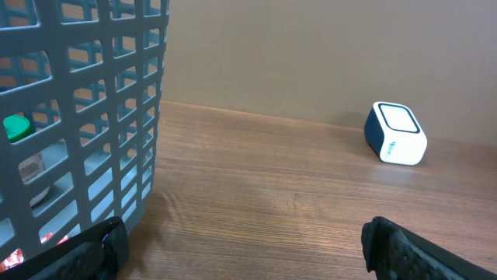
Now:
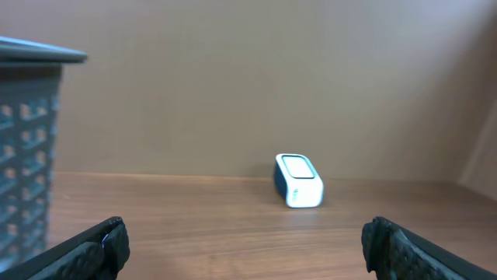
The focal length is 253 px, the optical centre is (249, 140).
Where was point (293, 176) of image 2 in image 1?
[392, 128]
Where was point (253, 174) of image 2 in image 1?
[340, 122]
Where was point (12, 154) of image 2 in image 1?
[134, 50]
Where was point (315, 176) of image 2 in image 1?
[419, 131]
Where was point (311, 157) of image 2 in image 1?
[413, 110]
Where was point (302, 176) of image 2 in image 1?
[402, 129]
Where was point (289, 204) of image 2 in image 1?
[382, 157]
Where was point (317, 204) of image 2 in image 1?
[416, 162]
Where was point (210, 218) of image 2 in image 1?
[294, 159]
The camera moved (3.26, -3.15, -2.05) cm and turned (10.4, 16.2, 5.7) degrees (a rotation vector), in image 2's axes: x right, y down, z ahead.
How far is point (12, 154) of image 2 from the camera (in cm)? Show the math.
Match in image 1: (134, 50)
Lens distortion: small
With the camera's turn undone = (134, 50) rotated by (-10.4, -16.2, -5.7) degrees = (33, 104)
Disparity in y = 104 − 154 = -50 px
Pixels from centre = 104 − 140 = -36 px
Depth = (focal length × move down − pixels from centre × move ahead) / disparity = (253 × (-3.15) − (-36) × (-2.05)) / (-50) = (-796.95 − 73.8) / (-50) = -870.75 / (-50) = 17.4 cm
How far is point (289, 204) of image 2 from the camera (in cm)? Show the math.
Match in image 1: (382, 157)
Lens distortion: small
With the camera's turn undone = (382, 157) rotated by (-10.4, -16.2, -5.7) degrees = (306, 191)
Disparity in x = 306 − 289 = 17 px
Pixels from centre = 306 − 249 = 57 px
Depth = (focal length × move right − pixels from centre × move ahead) / disparity = (253 × 3.26 − 57 × (-2.05)) / 17 = (824.78 − (-116.85)) / 17 = 941.63 / 17 = 55.4 cm
